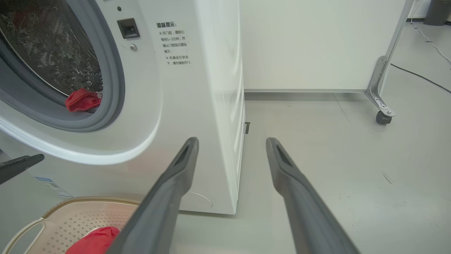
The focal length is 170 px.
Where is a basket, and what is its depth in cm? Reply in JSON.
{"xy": [82, 213], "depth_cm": 38.9}
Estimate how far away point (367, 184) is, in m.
0.48
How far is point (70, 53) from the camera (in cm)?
48.3
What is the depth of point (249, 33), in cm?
66.3
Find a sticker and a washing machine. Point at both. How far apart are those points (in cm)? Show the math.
Sticker: pixel (173, 36), depth ≈ 17.5 cm
Washing machine: pixel (148, 51), depth ≈ 20.4 cm
Offset in the image plane ≈ 3.8 cm
Depth offset = 20.4 - 17.5 = 2.9 cm
Total distance = √(offset in the image plane² + depth offset²) = √(3.8² + 2.9²) = 4.8 cm
